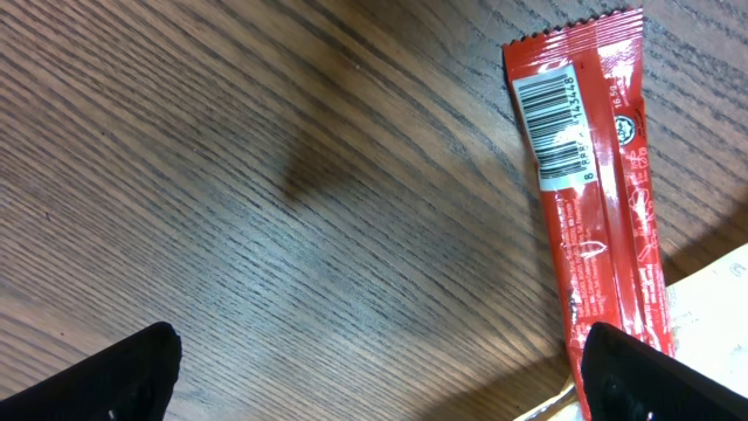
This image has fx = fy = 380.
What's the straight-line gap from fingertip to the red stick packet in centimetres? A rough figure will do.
9 centimeters

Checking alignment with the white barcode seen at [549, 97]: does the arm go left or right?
right

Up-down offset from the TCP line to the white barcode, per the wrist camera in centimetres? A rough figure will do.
up by 5 centimeters

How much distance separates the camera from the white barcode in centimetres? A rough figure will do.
10 centimeters

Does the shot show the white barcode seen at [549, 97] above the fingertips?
yes

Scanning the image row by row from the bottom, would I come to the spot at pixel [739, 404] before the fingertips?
yes

